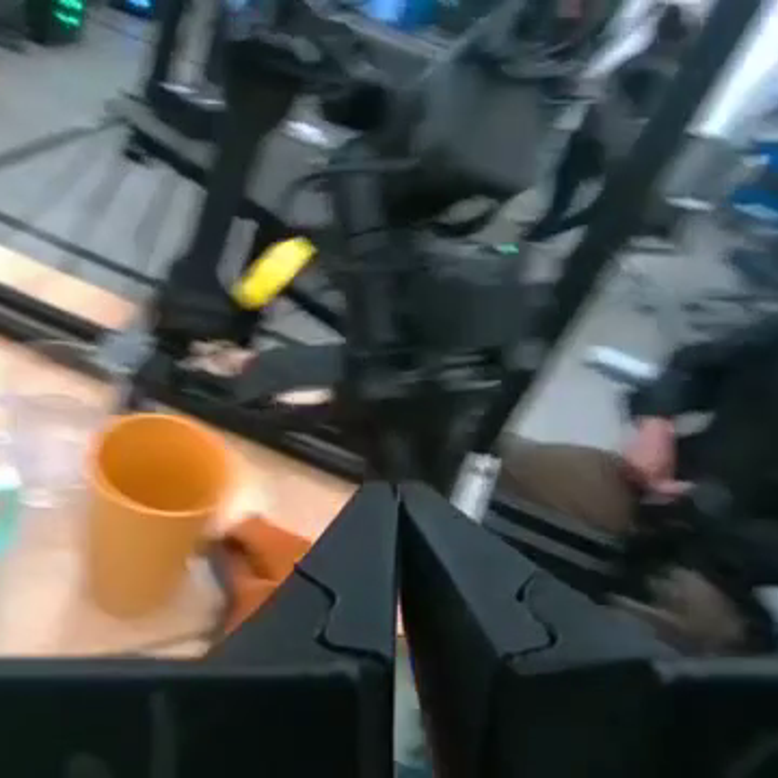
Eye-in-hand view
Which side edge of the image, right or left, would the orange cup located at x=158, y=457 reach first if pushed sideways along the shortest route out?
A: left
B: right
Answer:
A: left
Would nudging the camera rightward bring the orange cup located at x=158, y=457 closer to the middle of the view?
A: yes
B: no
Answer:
B: no
